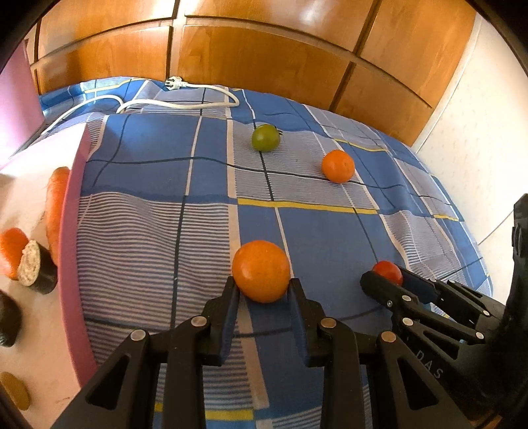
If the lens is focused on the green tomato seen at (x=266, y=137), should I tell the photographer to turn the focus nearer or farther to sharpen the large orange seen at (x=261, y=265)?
nearer
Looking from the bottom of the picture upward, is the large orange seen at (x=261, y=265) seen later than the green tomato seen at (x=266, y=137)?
no
